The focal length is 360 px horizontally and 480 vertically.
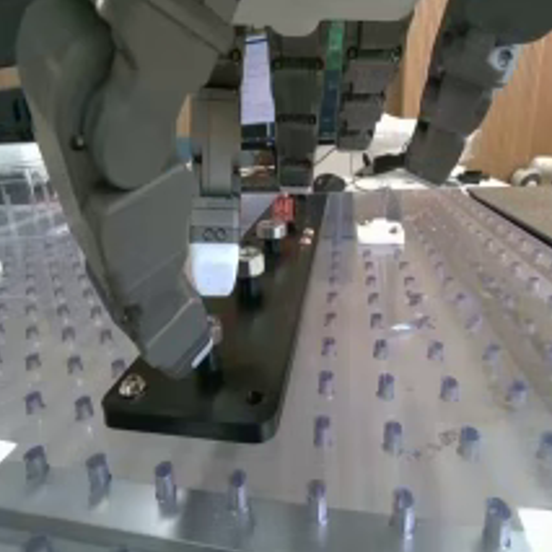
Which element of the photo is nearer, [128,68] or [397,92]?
[128,68]

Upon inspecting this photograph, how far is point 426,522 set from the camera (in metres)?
0.096

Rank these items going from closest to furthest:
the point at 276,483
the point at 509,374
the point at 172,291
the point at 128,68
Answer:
1. the point at 128,68
2. the point at 172,291
3. the point at 276,483
4. the point at 509,374

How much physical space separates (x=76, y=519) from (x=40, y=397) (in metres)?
0.065

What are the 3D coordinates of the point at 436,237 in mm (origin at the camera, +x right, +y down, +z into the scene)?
(140, -26, 308)

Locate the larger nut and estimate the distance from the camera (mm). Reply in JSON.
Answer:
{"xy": [250, 263], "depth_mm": 204}

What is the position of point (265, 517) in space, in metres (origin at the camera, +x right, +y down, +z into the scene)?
(-0.003, 0.052, 0.101)

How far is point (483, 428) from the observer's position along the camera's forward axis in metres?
0.122

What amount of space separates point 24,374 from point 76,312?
6.0 centimetres

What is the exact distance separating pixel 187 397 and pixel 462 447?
97mm

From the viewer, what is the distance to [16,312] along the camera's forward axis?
0.233 meters

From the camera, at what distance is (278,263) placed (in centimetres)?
25.3

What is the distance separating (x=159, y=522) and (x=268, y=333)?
8.3cm

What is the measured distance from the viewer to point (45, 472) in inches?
4.71

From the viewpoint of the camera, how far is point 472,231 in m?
0.312

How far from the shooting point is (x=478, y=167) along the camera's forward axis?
8.048ft

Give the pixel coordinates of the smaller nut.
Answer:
[216,330]

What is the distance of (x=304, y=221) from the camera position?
0.345 metres

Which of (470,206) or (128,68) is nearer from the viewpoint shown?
(128,68)
